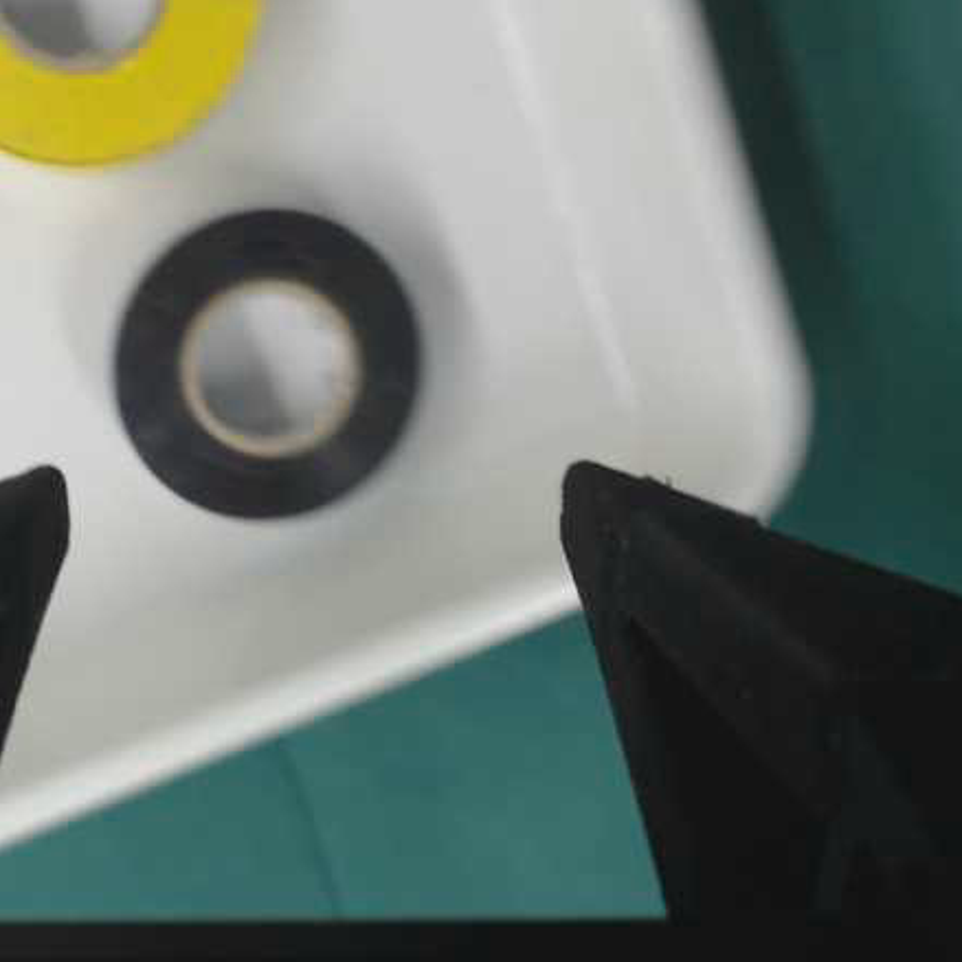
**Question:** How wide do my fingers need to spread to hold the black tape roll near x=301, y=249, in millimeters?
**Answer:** 64 mm

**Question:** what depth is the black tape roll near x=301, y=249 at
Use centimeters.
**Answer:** 29 cm

